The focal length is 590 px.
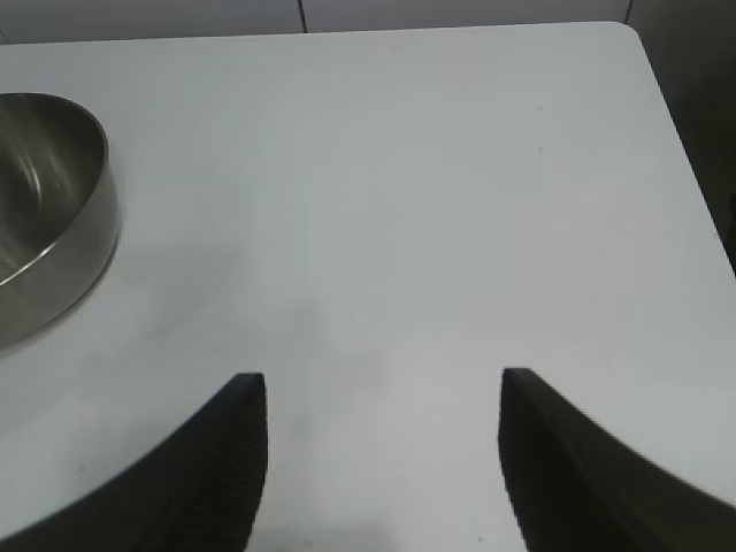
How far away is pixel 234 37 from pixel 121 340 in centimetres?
37.3

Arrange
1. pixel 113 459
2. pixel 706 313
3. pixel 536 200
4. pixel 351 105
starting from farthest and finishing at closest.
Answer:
pixel 351 105 → pixel 536 200 → pixel 706 313 → pixel 113 459

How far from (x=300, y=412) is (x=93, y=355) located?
0.445ft

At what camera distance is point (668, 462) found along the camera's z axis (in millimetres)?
312

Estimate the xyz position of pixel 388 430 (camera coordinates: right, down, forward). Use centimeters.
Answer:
(0.9, 9.3, 32.7)

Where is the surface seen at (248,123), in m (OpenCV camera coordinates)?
(-0.107, -0.122, 0.516)

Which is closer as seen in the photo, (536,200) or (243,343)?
(243,343)

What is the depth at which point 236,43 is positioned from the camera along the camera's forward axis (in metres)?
0.60

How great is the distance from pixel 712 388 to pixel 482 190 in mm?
202

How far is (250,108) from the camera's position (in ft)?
1.74

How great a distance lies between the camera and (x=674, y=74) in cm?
64.3

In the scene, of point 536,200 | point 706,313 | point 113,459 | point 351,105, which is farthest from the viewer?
point 351,105

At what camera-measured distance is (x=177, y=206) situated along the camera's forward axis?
44.9cm

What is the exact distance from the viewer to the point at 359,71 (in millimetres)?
566

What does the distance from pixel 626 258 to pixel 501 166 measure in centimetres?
12.1

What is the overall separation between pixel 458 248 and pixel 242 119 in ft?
0.77

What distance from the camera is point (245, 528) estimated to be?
105mm

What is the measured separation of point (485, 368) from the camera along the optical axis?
13.83 inches

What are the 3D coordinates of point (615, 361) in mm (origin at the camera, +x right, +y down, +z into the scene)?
(145, 59, 353)

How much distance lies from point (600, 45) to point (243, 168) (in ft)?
1.22

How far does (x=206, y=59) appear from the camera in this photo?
1.925 feet

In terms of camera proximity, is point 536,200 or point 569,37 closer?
point 536,200
